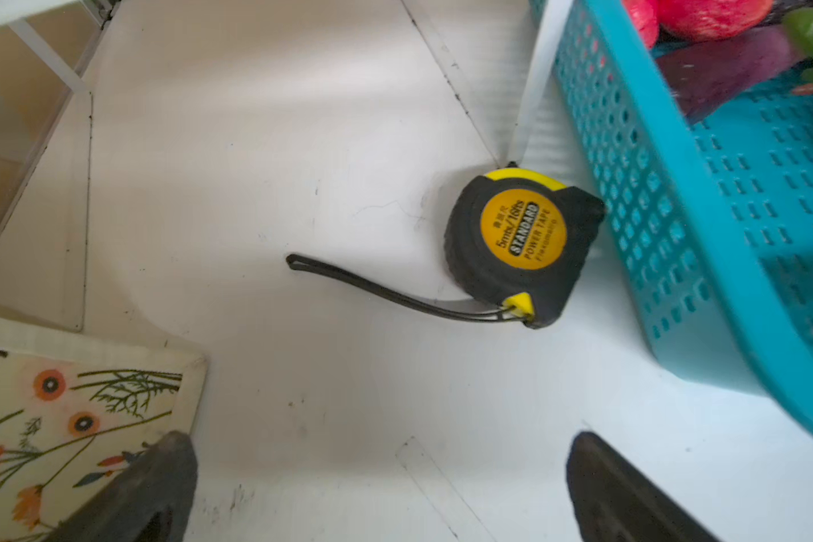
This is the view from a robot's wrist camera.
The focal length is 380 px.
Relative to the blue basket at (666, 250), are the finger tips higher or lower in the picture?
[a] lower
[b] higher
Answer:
a
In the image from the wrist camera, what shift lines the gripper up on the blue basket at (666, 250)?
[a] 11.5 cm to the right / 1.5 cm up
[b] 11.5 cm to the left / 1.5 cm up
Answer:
a
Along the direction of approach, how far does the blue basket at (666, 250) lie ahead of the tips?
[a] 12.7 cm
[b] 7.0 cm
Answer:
b
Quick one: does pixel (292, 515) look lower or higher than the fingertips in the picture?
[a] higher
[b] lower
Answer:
b
